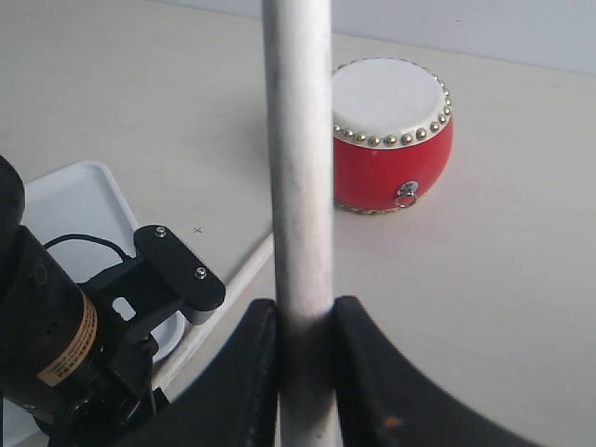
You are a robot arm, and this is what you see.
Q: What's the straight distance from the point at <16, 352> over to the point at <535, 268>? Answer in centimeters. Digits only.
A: 38.9
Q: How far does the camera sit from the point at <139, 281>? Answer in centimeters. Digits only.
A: 27.9
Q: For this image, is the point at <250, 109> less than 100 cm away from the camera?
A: Yep
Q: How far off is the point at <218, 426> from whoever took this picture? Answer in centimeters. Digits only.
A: 6.6
